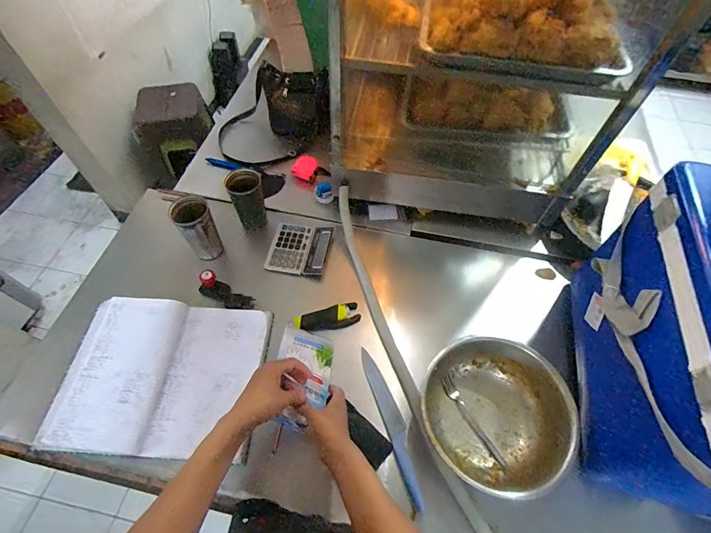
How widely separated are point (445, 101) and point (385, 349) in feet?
1.982

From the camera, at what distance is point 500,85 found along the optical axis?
0.841 m

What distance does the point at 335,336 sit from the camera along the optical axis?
81.9 centimetres

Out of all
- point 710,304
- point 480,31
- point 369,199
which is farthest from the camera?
point 369,199

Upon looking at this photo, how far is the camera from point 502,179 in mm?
934

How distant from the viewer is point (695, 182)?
0.589 metres

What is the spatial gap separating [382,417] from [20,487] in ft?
5.043

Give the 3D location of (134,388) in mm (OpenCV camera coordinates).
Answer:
(-433, 238, 716)

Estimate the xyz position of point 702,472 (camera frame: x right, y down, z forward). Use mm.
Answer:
(427, 254, 451)

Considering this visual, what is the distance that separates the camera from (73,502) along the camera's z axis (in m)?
1.404

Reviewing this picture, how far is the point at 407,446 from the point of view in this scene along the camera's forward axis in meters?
0.710

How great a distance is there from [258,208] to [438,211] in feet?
1.595

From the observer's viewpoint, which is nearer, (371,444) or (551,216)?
(371,444)

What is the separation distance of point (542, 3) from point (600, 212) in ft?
1.794

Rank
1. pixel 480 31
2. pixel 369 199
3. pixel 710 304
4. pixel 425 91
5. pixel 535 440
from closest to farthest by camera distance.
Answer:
pixel 710 304 → pixel 480 31 → pixel 535 440 → pixel 425 91 → pixel 369 199

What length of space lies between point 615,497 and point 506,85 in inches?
33.97

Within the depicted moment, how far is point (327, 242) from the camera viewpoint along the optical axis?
3.055ft

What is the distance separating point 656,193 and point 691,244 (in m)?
0.130

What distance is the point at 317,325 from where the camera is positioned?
2.682 ft

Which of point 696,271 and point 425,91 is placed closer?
point 696,271

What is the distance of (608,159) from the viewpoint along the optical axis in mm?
1099

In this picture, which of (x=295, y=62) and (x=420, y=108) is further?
(x=295, y=62)

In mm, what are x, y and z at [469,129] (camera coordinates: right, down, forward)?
(281, -338, 903)
